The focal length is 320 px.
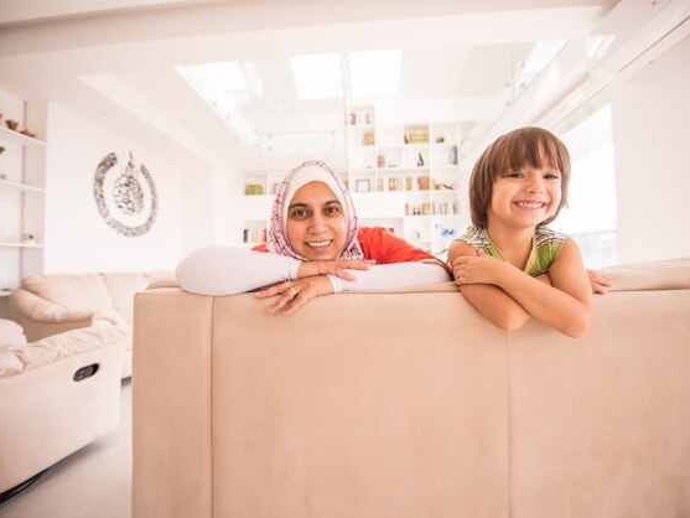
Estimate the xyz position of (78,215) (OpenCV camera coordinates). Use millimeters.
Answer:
(-3116, -514, 3653)

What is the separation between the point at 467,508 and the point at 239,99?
7.01 m

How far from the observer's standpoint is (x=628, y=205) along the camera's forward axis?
2.60 metres

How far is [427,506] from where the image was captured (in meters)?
0.76

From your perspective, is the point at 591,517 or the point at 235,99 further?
the point at 235,99

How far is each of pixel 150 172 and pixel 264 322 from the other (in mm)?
5199

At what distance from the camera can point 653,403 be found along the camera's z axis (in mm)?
760

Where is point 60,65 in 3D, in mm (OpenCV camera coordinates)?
(-2559, -1739, 2800)

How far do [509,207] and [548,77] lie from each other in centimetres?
304

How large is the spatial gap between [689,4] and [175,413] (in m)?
3.12

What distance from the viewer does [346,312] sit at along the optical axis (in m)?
0.77

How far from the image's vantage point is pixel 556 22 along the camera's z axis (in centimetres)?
258

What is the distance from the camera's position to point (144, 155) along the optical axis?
188 inches

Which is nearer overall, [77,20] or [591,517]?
[591,517]

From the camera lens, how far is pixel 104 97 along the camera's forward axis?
10.9 ft

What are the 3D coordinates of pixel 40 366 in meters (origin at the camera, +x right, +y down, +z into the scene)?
(-1.27, 0.45, 1.30)

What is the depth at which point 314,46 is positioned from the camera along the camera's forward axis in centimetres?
282

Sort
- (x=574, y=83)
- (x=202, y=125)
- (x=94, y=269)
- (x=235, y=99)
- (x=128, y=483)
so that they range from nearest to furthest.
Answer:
1. (x=128, y=483)
2. (x=574, y=83)
3. (x=94, y=269)
4. (x=202, y=125)
5. (x=235, y=99)

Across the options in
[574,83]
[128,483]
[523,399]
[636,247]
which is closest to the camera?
[523,399]

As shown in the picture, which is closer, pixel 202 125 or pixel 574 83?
pixel 574 83

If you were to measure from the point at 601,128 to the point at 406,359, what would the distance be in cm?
367

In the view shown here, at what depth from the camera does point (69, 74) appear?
293 centimetres

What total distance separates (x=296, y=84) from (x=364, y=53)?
55.2 inches
